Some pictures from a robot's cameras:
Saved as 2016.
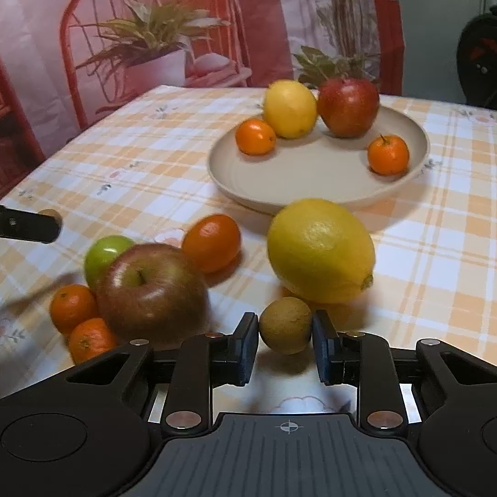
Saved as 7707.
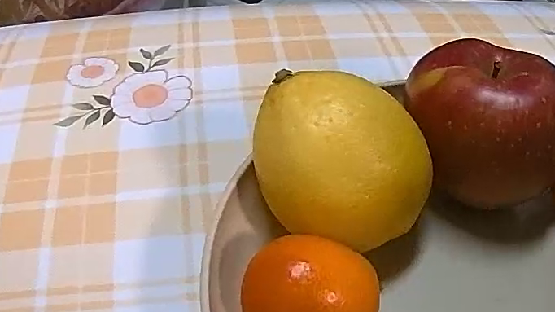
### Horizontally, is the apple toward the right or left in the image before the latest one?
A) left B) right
B)

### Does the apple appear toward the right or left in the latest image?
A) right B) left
A)

